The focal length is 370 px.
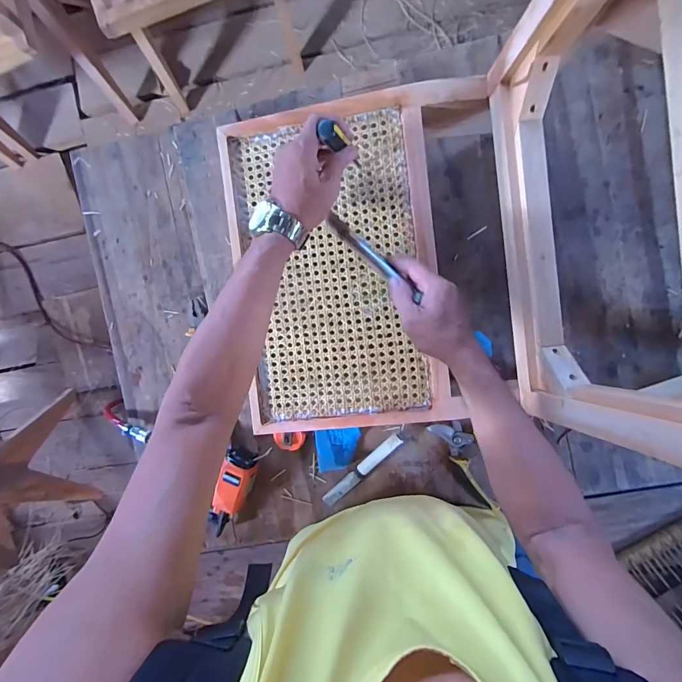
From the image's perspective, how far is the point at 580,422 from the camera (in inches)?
16.08

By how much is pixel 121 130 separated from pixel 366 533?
168.4 centimetres

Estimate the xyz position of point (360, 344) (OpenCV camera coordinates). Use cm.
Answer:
(3.1, 0.6, 56.7)

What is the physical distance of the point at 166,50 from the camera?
1.420 m

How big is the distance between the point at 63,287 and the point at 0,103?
0.723m

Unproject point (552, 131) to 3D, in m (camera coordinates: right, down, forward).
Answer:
(0.358, -0.352, 0.632)

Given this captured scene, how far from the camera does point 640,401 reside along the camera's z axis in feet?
1.182

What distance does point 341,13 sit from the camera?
1.357 meters

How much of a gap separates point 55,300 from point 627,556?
8.221 ft

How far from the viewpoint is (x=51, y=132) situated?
1567 millimetres

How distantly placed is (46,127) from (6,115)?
0.406 ft

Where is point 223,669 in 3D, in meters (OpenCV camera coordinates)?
(-0.066, 0.186, 0.205)

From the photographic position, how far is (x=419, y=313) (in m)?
0.426

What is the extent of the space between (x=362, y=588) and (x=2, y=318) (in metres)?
1.980

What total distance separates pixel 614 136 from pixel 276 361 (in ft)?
2.189

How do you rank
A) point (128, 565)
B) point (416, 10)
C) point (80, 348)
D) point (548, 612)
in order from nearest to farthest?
point (128, 565) → point (548, 612) → point (416, 10) → point (80, 348)

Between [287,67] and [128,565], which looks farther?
[287,67]

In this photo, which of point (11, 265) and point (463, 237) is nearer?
point (463, 237)

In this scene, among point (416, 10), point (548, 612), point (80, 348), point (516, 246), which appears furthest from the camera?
point (80, 348)

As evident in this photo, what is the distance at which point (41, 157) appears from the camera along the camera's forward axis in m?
1.559

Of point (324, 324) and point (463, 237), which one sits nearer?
point (324, 324)

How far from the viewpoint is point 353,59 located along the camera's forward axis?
4.444ft

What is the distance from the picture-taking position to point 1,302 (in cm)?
157.6
